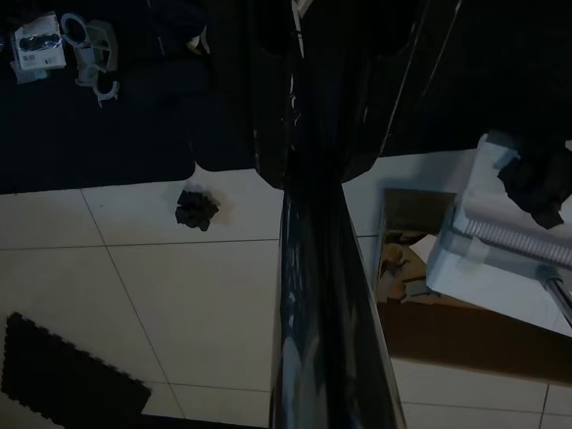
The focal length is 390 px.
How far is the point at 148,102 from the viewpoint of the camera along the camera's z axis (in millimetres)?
692

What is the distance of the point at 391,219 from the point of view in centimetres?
57.9

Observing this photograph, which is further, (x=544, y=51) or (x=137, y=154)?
(x=137, y=154)

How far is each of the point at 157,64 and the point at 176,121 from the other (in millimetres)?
103

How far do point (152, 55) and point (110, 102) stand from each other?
0.417 feet

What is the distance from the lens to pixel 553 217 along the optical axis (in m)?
0.37

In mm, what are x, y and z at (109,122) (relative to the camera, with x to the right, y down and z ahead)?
(-337, -174, 736)

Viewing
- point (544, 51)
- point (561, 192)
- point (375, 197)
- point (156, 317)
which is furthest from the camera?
point (156, 317)

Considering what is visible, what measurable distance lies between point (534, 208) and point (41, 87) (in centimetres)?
82.0

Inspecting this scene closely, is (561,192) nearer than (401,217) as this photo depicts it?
Yes

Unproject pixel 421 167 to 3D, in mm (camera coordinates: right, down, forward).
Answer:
(231, -79, 671)

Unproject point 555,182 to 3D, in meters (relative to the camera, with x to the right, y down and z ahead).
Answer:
(0.249, -0.029, 0.364)

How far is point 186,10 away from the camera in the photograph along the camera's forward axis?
2.004 feet

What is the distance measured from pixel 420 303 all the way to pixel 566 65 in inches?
18.22

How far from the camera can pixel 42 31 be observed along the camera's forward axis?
668mm

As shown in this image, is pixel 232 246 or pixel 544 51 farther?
pixel 232 246

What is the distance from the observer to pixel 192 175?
759 mm

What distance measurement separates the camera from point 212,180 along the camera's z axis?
758mm

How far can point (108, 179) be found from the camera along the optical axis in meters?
0.80

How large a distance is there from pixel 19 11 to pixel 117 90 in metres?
0.19

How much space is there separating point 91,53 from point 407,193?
59.7 centimetres

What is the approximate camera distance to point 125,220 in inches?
33.21

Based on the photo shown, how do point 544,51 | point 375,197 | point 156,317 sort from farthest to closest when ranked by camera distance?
point 156,317
point 375,197
point 544,51
